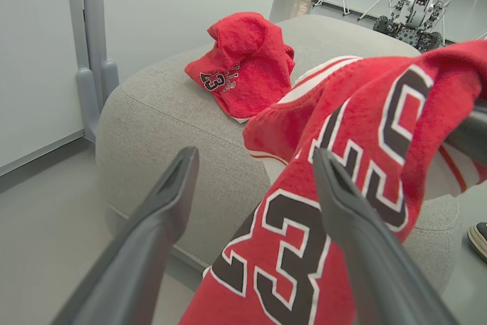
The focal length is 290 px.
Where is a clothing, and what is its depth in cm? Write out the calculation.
Position in the image: (242, 70)
Edge pixels: (213, 95), (279, 27)
Apparent size = sqrt((279 - 213)**2 + (95 - 27)**2) = 95 px
Real size ~ 12.7 cm
Distance from the camera = focal length * real size / apparent size = 290 * 12.7 / 95 = 38.8 cm
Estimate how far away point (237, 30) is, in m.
0.349
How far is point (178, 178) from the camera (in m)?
0.085
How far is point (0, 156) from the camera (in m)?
0.554
